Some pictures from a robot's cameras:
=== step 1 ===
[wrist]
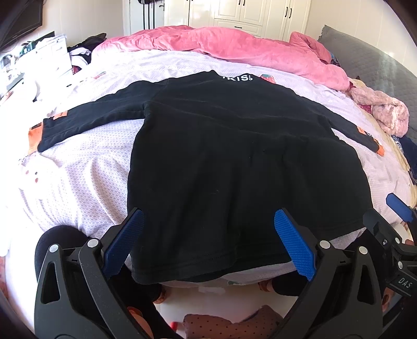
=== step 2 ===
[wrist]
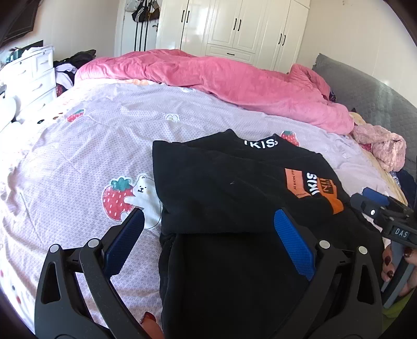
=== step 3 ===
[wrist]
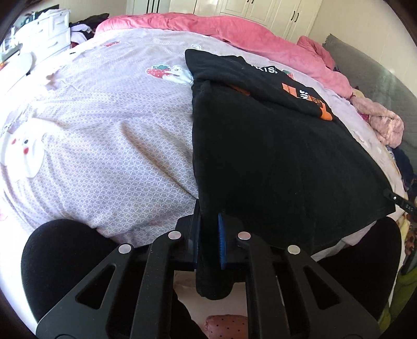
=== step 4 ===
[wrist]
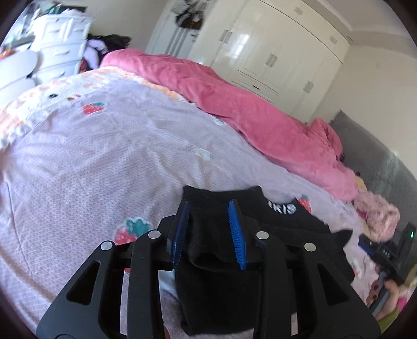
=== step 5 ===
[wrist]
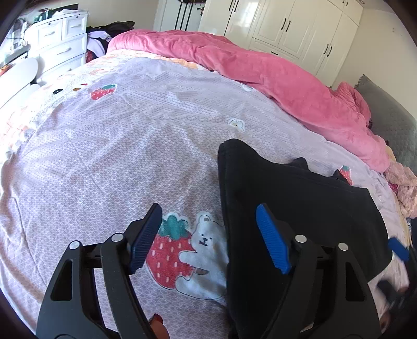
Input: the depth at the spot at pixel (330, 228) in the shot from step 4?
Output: It's 35.2 cm away.
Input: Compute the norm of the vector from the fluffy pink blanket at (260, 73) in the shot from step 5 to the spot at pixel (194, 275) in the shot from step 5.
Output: I'd say 52.7 cm.
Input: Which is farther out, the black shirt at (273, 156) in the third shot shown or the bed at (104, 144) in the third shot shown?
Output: The black shirt, I'd say.
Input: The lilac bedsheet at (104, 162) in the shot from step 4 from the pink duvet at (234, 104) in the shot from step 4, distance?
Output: About 46.8 cm apart.
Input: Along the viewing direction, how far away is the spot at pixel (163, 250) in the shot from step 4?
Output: Roughly 6.8 cm from the viewpoint.
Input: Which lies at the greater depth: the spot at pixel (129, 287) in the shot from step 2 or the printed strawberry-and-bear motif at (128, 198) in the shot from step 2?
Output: The printed strawberry-and-bear motif at (128, 198) in the shot from step 2, by depth.
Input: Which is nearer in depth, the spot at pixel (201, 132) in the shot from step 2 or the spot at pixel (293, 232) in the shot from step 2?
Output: the spot at pixel (293, 232) in the shot from step 2
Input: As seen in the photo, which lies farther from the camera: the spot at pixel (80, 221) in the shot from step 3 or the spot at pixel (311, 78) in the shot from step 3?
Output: It would be the spot at pixel (311, 78) in the shot from step 3.
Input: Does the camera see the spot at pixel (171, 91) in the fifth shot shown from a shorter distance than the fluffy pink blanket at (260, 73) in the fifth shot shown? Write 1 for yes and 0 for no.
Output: 1
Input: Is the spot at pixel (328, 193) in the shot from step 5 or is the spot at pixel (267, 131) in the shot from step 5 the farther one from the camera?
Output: I think the spot at pixel (267, 131) in the shot from step 5.
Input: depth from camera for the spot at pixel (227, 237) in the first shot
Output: About 15.2 cm.
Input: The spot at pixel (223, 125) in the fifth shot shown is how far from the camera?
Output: That's 25.9 cm.
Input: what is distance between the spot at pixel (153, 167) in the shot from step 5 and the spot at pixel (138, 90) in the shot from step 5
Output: roughly 18.8 cm
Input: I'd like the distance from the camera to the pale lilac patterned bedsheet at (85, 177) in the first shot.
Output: Its depth is about 17.9 cm.
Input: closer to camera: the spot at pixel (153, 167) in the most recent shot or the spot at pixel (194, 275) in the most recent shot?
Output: The spot at pixel (194, 275) in the most recent shot is closest.
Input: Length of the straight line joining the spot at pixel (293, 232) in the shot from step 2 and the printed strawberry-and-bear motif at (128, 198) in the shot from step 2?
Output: 19.5 cm
